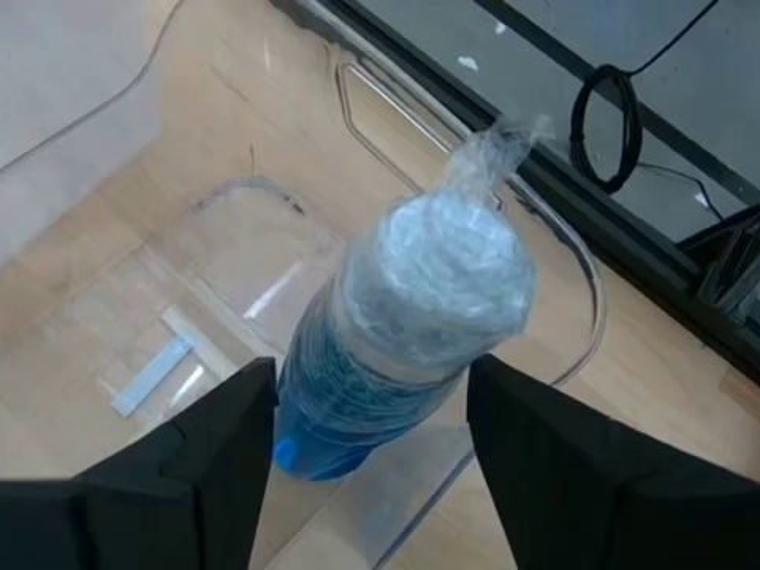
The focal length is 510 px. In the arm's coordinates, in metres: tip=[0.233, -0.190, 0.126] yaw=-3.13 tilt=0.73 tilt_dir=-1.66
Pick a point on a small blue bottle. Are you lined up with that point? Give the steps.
Small blue bottle: at (418, 317)
Where the gripper would land if lowered vertically: (366, 374)
Offset right in the picture ~ 0.004 m
Offset up in the picture ~ 0.004 m
Picture right, in the arm's axes = (cos(yaw), sin(yaw)) = (cos(-3.13), sin(-3.13)) = (-1.000, -0.012)
Picture up, in the arm's axes = (-sin(yaw), cos(yaw)) = (0.012, -1.000)
Move = offset right * picture right + offset up * picture up = 0.004 * (-1.000, -0.012) + 0.004 * (0.012, -1.000) = (-0.004, -0.004) m
New position = tip + move = (0.233, -0.190) + (-0.004, -0.004) = (0.229, -0.194) m
Length of the move = sqrt((-0.004)**2 + (-0.004)**2) = 0.006 m
Lined up (within 0.02 m)? 0.006 < 0.02, so yes
